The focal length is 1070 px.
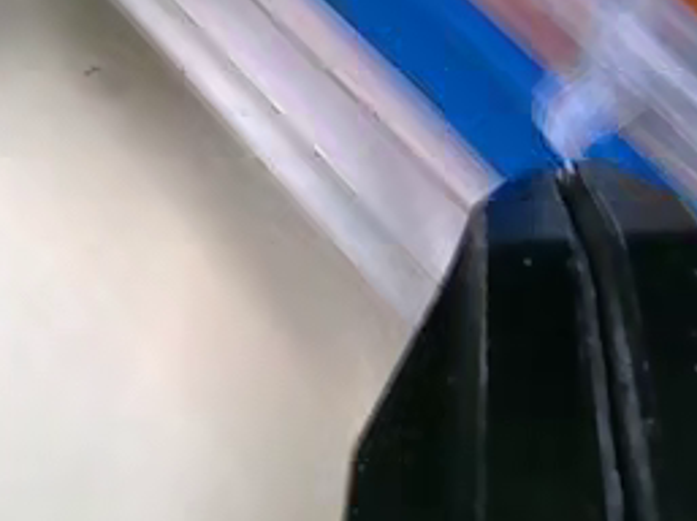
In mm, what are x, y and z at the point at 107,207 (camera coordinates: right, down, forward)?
(-42, -10, 199)

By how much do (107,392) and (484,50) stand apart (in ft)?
0.30

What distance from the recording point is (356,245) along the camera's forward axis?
0.14m

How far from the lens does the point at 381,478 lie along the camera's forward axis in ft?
0.21

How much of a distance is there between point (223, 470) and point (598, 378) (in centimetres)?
11.1

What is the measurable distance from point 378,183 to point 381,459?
0.223 ft

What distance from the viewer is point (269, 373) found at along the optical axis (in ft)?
0.59

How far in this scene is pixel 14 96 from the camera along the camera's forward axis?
21.3 centimetres

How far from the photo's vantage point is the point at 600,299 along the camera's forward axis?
70mm

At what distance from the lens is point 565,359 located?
0.07m

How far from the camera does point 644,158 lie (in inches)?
4.07

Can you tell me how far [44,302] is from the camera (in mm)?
187

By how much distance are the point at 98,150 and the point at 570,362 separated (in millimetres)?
154

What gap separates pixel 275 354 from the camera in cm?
18.2

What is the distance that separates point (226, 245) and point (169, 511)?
0.158 feet

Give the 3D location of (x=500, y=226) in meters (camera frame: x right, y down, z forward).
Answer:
(0.011, -0.003, 0.078)

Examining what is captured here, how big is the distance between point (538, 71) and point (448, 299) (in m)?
0.04

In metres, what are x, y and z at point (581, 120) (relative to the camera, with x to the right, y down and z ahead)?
(0.023, -0.014, 0.105)
